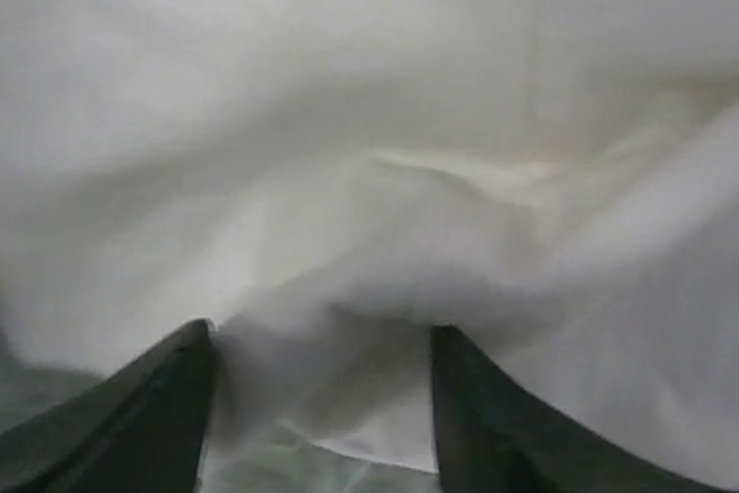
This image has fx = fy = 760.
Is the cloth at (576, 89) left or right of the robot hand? Right.
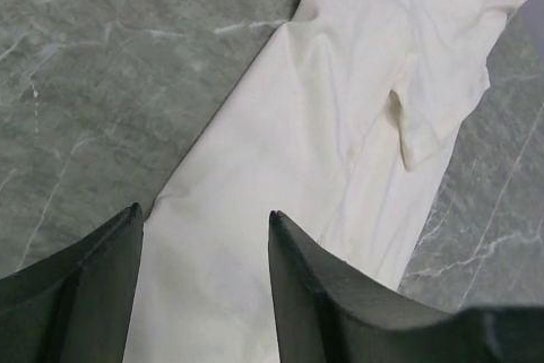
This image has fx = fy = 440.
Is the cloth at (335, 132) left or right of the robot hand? Right.
